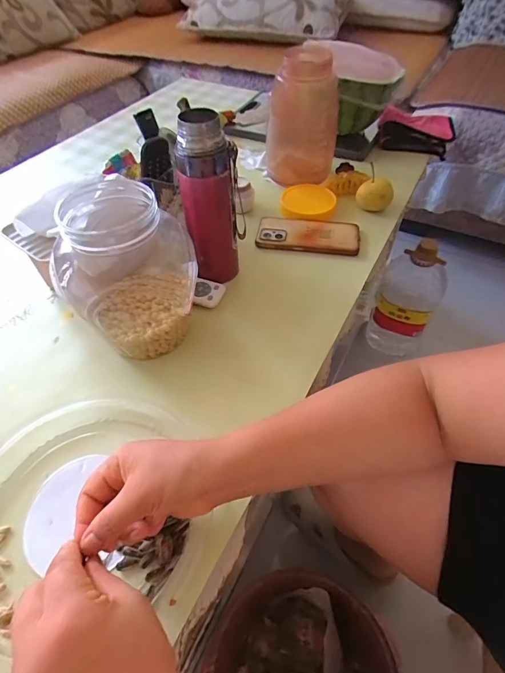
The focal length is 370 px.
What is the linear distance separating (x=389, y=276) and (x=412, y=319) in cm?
12.0

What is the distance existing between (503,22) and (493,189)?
2.966 ft

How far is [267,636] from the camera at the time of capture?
550 millimetres

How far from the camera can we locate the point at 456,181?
114.5 centimetres

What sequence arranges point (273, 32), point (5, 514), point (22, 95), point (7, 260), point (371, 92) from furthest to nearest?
point (273, 32), point (22, 95), point (371, 92), point (7, 260), point (5, 514)

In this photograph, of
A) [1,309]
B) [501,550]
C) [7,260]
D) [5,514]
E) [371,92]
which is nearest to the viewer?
[5,514]

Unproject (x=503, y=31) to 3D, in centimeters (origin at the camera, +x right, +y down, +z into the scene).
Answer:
(100.4, -122.2, 148.6)

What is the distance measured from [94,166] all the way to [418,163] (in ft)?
2.25

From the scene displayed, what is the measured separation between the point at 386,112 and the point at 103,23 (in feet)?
5.19

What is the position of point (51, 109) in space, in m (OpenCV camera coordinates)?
(-0.657, -0.739, 1.210)

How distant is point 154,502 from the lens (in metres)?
0.27

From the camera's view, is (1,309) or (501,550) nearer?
(501,550)

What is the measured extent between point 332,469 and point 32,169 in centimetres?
83.5

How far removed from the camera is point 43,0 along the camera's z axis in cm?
146.8

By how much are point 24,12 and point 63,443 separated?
1791 mm

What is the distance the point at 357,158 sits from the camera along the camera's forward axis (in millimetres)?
761

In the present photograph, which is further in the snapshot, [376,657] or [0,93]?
[0,93]

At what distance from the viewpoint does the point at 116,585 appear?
9.74 inches

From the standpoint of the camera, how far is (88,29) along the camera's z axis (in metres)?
1.61

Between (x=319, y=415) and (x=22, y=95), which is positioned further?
(x=22, y=95)

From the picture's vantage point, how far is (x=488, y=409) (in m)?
0.28

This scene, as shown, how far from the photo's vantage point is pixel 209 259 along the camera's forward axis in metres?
0.51

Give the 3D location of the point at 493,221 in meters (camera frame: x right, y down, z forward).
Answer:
(0.783, -0.373, 1.206)
